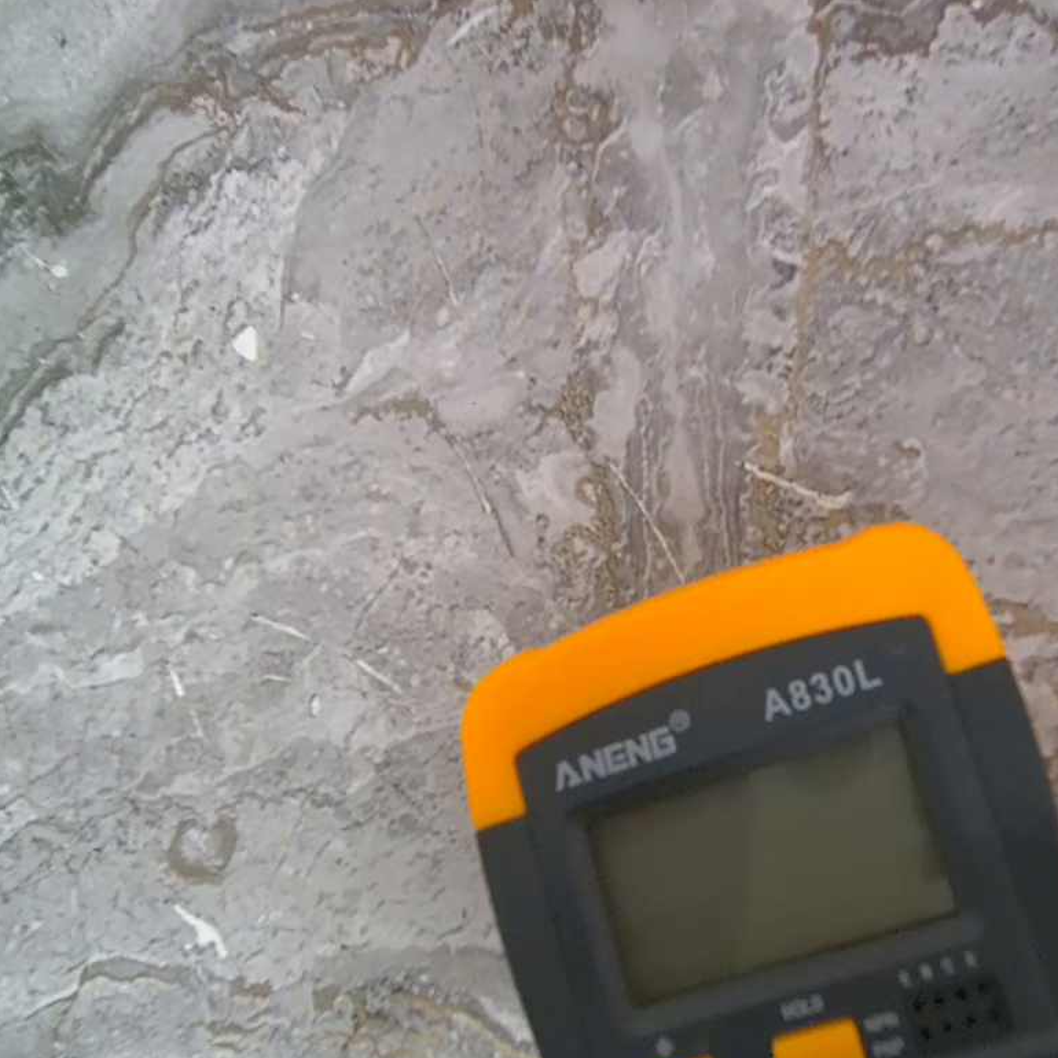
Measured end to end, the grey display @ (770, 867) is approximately 41 millimeters.
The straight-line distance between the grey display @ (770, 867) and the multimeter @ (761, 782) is 10 millimeters.
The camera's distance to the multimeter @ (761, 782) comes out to 115 millimeters.
